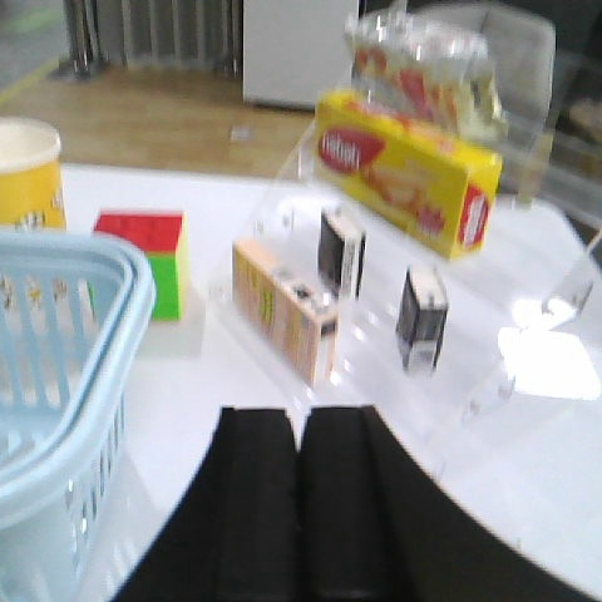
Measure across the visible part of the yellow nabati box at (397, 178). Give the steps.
Real span: about 8.6 cm
Edges: (381, 215), (422, 122)
Span in the image = sqrt((422 - 381)^2 + (215 - 122)^2) = 102 px
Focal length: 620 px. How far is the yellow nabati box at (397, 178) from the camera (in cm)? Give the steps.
Distance from the camera = focal length * real span / span in the image = 620 * 8.6 / 102 = 52.3 cm
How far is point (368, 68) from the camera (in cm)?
56.0
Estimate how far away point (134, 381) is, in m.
0.58
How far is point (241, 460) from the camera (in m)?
0.10
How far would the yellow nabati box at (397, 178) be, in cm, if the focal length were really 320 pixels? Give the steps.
Distance from the camera = focal length * real span / span in the image = 320 * 8.6 / 102 = 27.0 cm
